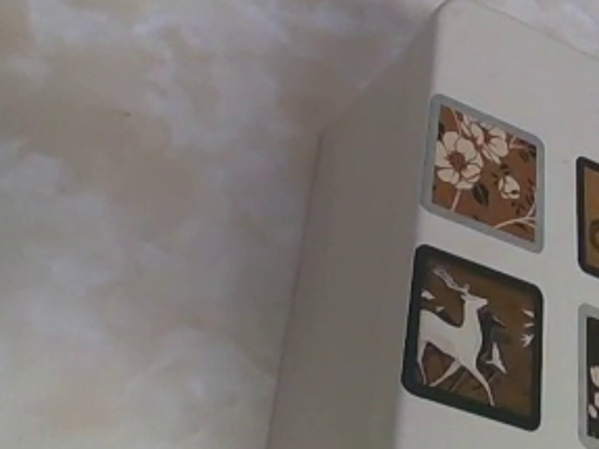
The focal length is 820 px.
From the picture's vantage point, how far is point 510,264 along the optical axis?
0.722 feet

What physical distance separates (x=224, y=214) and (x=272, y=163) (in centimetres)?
3.0

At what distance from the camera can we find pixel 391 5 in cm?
36.2

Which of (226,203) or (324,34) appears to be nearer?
(226,203)

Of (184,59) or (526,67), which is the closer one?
(526,67)

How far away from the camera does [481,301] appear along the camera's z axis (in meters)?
0.21

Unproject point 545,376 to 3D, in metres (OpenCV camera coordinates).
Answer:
(0.062, 0.038, 0.211)

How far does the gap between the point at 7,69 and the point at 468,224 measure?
16.1 cm

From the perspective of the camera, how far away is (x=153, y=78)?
295 mm

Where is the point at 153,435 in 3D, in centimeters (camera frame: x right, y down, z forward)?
(-4.4, 6.3, 24.8)

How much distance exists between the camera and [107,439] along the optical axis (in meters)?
0.24

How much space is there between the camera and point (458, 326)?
20.6cm

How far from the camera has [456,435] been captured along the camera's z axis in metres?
0.19

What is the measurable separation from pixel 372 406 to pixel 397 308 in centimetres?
2.5

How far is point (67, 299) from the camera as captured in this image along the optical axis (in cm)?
25.3

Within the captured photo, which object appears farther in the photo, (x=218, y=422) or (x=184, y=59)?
(x=184, y=59)

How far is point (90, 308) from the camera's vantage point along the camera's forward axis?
0.835 ft

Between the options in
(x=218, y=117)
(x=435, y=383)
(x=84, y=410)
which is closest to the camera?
(x=435, y=383)

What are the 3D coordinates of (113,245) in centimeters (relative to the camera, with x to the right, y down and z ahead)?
(-6.0, 0.7, 26.5)

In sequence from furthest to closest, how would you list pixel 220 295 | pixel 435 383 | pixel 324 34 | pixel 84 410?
pixel 324 34
pixel 220 295
pixel 84 410
pixel 435 383

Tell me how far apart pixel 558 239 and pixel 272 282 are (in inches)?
3.89

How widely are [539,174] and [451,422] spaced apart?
0.08m
